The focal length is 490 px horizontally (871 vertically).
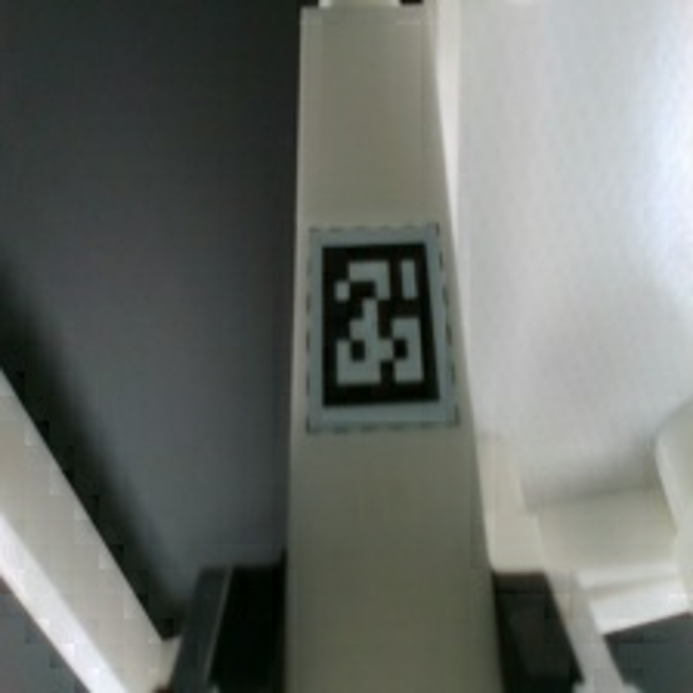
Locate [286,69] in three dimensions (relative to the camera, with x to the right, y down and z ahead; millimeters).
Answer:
(-23, -54, 173)

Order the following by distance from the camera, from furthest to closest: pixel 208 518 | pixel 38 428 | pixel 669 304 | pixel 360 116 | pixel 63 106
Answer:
pixel 208 518 → pixel 38 428 → pixel 669 304 → pixel 63 106 → pixel 360 116

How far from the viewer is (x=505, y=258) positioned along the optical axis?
200mm

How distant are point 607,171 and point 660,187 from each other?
0.022 meters

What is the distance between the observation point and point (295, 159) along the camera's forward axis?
0.187 metres

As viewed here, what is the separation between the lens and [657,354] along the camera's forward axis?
0.719ft

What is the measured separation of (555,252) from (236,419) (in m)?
0.151

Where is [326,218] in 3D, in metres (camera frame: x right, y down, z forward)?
(-0.005, -0.013, 0.091)

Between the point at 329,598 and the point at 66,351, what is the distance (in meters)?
0.194

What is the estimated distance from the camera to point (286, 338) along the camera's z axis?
221 millimetres

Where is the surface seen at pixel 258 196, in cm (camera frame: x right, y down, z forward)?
(-3.7, -3.2, 19.2)

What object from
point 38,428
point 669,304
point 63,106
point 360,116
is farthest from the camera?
point 38,428

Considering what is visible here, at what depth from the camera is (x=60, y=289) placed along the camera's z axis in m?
0.207

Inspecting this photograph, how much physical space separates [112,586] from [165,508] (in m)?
0.045

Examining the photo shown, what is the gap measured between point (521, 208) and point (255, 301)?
11.2cm

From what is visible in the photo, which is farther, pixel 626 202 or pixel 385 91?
pixel 626 202

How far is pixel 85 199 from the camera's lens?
0.627 ft

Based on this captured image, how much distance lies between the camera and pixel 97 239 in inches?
7.81

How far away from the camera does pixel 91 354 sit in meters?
0.221

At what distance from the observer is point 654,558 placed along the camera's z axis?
23.3 centimetres

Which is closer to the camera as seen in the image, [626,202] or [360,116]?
[360,116]

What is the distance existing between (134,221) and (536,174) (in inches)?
6.19

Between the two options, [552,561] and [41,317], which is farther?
[552,561]
